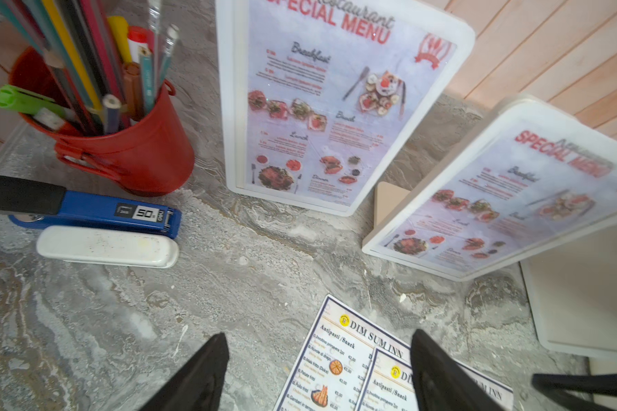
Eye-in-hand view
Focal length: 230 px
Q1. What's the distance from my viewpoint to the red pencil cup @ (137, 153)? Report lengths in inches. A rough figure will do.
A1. 8 inches

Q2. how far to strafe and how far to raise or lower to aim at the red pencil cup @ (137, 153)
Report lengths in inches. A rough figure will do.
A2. left by 6 inches and up by 2 inches

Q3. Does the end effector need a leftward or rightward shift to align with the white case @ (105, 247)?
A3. left

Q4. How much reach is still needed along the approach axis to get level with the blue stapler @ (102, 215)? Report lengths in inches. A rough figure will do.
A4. 5 inches

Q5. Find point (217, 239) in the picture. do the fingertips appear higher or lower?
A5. lower

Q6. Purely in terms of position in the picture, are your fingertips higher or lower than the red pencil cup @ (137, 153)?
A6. lower

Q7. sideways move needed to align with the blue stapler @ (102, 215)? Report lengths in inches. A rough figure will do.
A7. left by 8 inches

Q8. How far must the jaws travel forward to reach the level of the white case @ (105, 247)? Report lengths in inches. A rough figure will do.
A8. 4 inches

